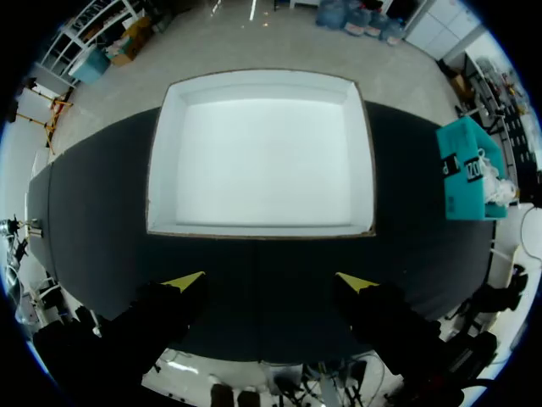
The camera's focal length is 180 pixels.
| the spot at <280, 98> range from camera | 0.349 m. |
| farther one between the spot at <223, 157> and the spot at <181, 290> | The spot at <223, 157>. |
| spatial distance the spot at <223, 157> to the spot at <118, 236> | 0.363 m. |
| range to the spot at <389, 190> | 0.351 m. |
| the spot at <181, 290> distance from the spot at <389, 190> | 0.429 m. |
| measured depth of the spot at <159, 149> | 0.266 m. |
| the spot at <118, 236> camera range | 0.348 m. |
